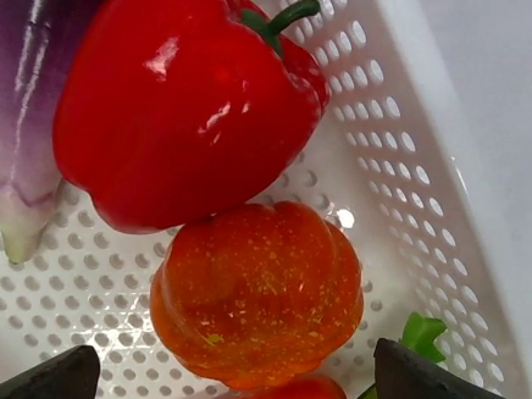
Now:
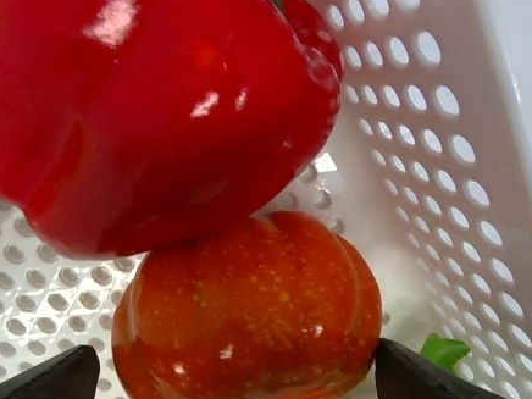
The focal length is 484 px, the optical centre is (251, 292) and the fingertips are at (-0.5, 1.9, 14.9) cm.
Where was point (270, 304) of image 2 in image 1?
[261, 259]
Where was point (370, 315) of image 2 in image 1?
[346, 280]
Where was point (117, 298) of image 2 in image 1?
[153, 276]
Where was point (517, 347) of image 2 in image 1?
[480, 332]
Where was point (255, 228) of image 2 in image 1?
[258, 209]
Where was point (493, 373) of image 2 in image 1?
[465, 365]
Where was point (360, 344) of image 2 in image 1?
[336, 301]
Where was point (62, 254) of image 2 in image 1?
[114, 229]
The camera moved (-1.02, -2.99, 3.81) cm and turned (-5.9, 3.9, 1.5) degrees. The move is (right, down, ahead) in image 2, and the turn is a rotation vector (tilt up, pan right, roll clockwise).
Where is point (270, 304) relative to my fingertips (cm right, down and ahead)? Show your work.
Match in image 1: (261, 259)
Lens distortion: small
Corrected for the turn = (261, 259) rotated by (5.9, -3.9, -1.5) degrees = (226, 209)
Shift in y = 209 - 304 = -95 px
Pixels from centre = 209 - 292 = -83 px
Depth = (focal length * move down - pixels from centre * move ahead) / shift = (484 * (-2.99) - (-83) * 3.81) / (-95) = (-1447.16 - (-316.23)) / (-95) = -1130.93 / (-95) = 11.9 cm
Right of the camera = (x - centre x) * depth / focal length = (270 - 251) * 11.9 / 484 = 0.5 cm
Down from the camera = (y - centre y) * depth / focal length = (304 - 292) * 11.9 / 484 = 0.3 cm
From the fingertips = (right, down, depth) - fingertips = (0.5, 0.3, 11.9) - (-0.5, 1.9, 14.9) = (1.0, -1.6, -3.0) cm
Between the fingers? no
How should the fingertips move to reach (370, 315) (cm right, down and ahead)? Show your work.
Match in image 1: (346, 280)
Lens distortion: small
Corrected for the turn = (346, 280) rotated by (5.9, -3.9, -1.5) degrees = (312, 228)
Shift in y = 228 - 315 = -87 px
Pixels from centre = 228 - 292 = -64 px
Depth = (focal length * move down - pixels from centre * move ahead) / shift = (484 * (-2.99) - (-64) * 3.81) / (-87) = (-1447.16 - (-243.84)) / (-87) = -1203.32 / (-87) = 13.8 cm
Right of the camera = (x - centre x) * depth / focal length = (370 - 251) * 13.8 / 484 = 3.4 cm
Down from the camera = (y - centre y) * depth / focal length = (315 - 292) * 13.8 / 484 = 0.7 cm
From the fingertips = (right, down, depth) - fingertips = (3.4, 0.7, 13.8) - (-0.5, 1.9, 14.9) = (3.9, -1.2, -1.1) cm
Between the fingers? maybe
